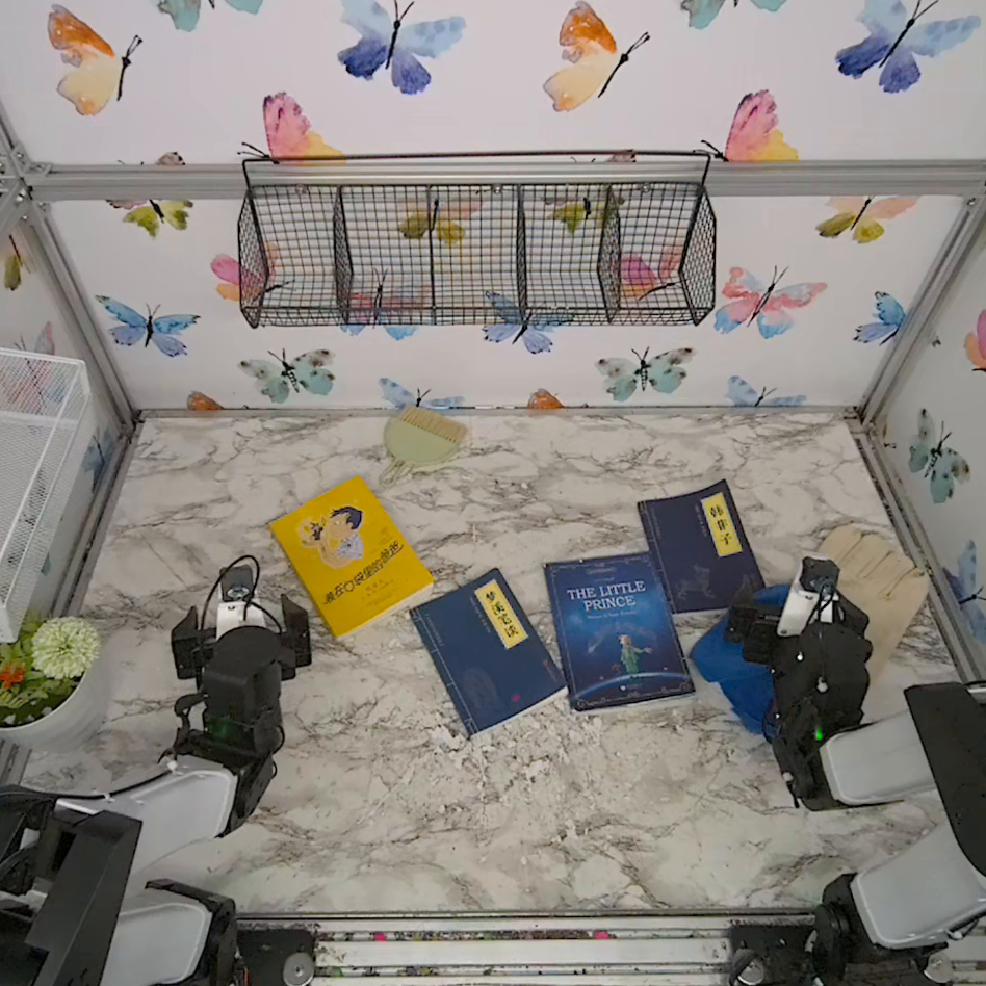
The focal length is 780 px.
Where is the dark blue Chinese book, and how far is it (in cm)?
(495, 670), 94.3 cm
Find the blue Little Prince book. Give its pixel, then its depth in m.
(619, 644), 0.968 m
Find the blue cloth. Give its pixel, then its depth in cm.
(719, 657), 94.4 cm
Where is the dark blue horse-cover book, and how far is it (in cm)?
(697, 540), 106.9 cm
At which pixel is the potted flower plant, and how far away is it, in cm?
(43, 685), 79.0 cm
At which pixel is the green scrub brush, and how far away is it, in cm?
(416, 438), 120.3 cm
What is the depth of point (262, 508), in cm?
112.0
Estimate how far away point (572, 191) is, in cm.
94.6
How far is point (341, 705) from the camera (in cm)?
93.0
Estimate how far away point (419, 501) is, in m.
1.12
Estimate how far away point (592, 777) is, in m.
0.88
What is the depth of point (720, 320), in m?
1.15
